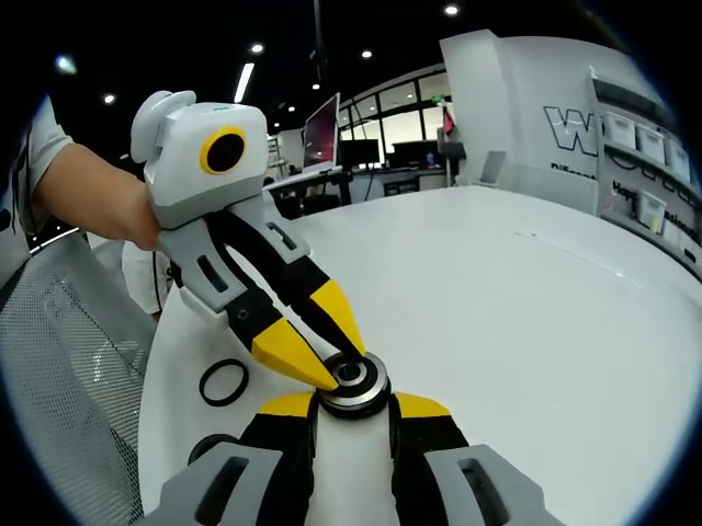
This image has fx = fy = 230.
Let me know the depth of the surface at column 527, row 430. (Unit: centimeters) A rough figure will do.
8 centimetres
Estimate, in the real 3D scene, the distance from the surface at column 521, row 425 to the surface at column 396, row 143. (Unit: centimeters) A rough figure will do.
405 centimetres
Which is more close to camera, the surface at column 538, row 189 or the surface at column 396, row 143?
the surface at column 538, row 189
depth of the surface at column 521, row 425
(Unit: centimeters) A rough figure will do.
9 centimetres
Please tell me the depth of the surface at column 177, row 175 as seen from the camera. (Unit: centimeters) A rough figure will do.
8 centimetres
